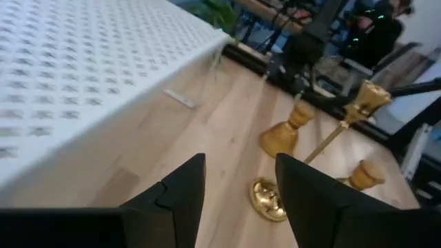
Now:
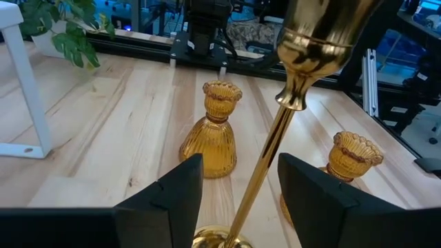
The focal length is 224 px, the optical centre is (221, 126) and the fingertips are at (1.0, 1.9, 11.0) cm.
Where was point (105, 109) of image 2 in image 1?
[221, 92]
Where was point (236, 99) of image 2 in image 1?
[310, 119]
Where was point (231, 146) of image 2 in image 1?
[293, 145]
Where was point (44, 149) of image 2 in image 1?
[193, 103]
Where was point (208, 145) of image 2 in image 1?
[279, 139]
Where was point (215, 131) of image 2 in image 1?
[288, 132]
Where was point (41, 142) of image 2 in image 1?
[192, 99]
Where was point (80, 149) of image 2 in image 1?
[208, 111]
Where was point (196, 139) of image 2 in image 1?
[274, 132]
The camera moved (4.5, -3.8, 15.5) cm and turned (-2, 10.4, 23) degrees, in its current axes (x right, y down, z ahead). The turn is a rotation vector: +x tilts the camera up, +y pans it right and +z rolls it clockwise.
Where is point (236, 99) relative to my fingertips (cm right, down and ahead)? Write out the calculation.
Same point in image 1: (310, 119)
Lens distortion: small, but the point shifts too little to triangulate reliably
Depth by eye ~ 21.1 cm
Right of the camera = (x - centre x) * depth / focal length = (236 - 221) * 21.1 / 224 = 1.4 cm
Down from the camera = (y - centre y) * depth / focal length = (99 - 126) * 21.1 / 224 = -2.5 cm
Offset = (right, down, depth) - fingertips = (1.4, -2.5, 21.1) - (1.0, 1.9, 11.0) = (0.4, -4.4, 10.1) cm
If I closed now, would that point be between the fingertips? no
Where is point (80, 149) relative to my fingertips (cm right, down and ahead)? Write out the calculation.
Same point in image 1: (208, 111)
Lens distortion: small
Without the rotation = (208, 111) rotated by (2, -10.4, -23) degrees = (161, 117)
Disparity in x = 161 - 80 = 81 px
Pixels from centre = 161 - 221 = -60 px
Depth = (focal length * move right - pixels from centre * move ahead) / disparity = (224 * 4.5 - (-60) * 15.5) / 81 = (1008 - (-930)) / 81 = 1938 / 81 = 23.9 cm
Right of the camera ~ -15.2 cm
Down from the camera ~ 2.5 cm
Offset = (right, down, depth) - fingertips = (-15.2, 2.5, 23.9) - (1.0, 1.9, 11.0) = (-16.2, 0.6, 12.9) cm
If I closed now, would that point be between the fingertips? no
